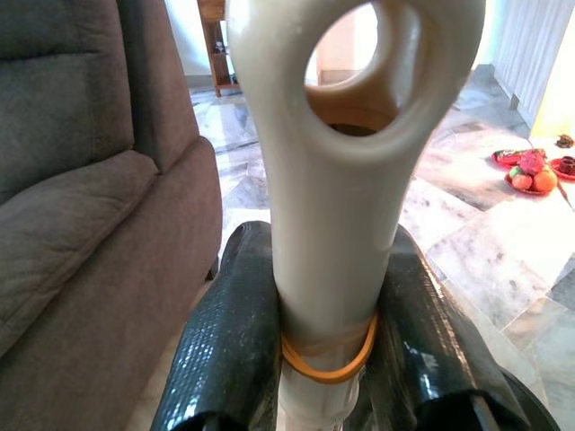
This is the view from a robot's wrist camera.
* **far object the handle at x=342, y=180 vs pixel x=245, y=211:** pixel x=245, y=211
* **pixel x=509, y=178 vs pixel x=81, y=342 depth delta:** 0.819 m
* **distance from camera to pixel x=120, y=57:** 0.650 m
